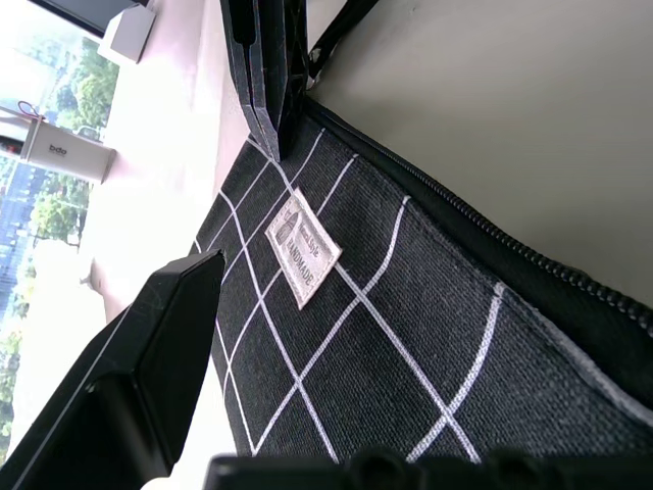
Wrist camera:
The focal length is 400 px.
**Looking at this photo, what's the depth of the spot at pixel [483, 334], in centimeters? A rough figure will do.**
around 9 centimeters

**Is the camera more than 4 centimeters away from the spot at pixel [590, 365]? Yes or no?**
yes

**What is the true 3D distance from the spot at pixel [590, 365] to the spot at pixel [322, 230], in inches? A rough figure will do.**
around 3 inches

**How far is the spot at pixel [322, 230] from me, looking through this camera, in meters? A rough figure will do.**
around 0.14 meters

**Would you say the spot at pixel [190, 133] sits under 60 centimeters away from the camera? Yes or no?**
yes

